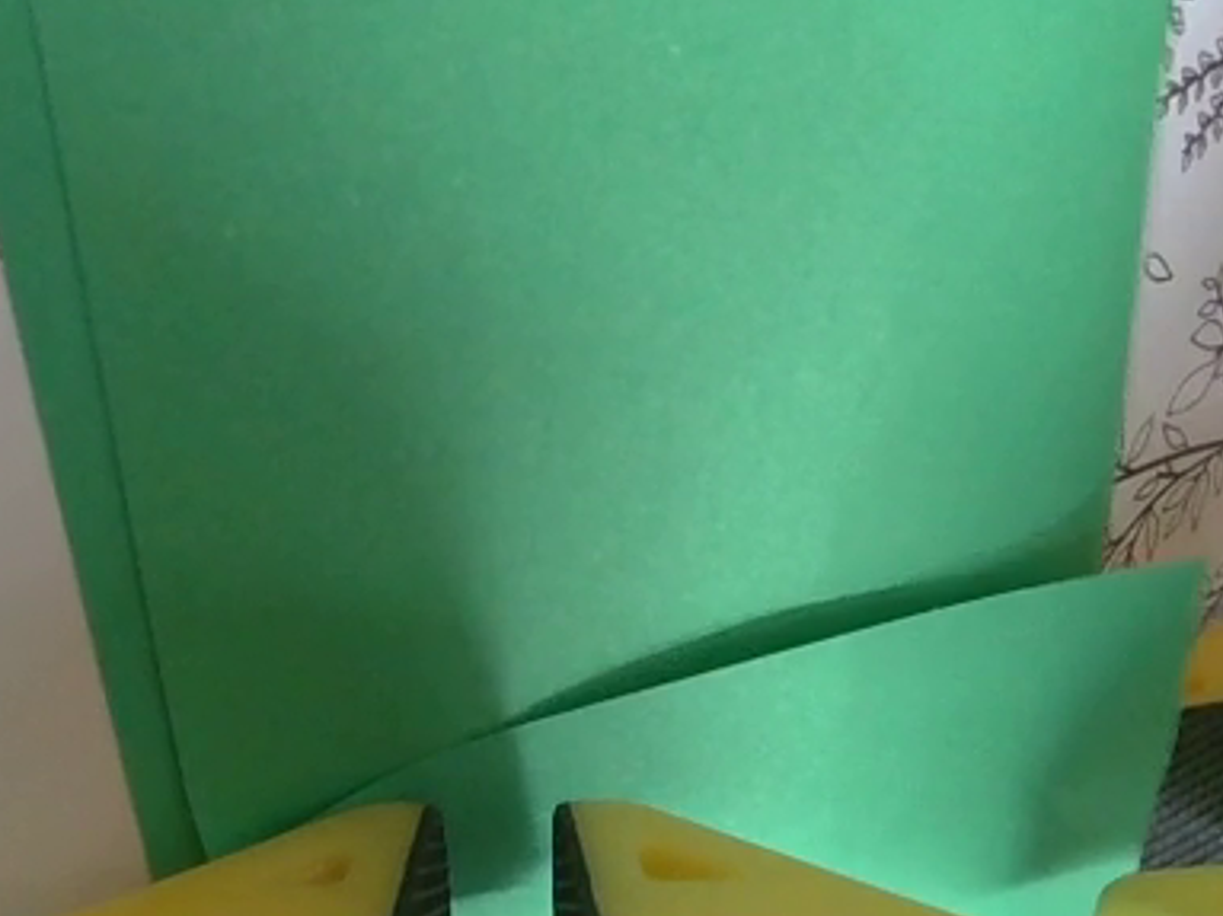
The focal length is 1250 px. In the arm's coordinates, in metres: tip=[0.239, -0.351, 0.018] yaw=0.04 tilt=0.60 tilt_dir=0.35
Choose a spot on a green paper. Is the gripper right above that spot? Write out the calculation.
Green paper: pixel (560, 78)
Where the gripper would land: (488, 843)
Offset right in the image ≈ 0.005 m
Offset up in the image ≈ 0.057 m
Image right, in the arm's axes = (cos(yaw), sin(yaw)) = (cos(0.04), sin(0.04)) = (0.999, 0.040)
Image up, in the arm's axes = (-sin(yaw), cos(yaw)) = (-0.040, 0.999)
Move = offset right × image right + offset up × image up = 0.005 × (0.999, 0.040) + 0.057 × (-0.040, 0.999) = (0.003, 0.057) m
Goal = tip + move = (0.239, -0.351) + (0.003, 0.057) = (0.242, -0.294) m
Distance to move = √(0.003² + 0.057²) = 0.057 m
Lined up (within 0.02 m)? 0.057 ≥ 0.02, so no
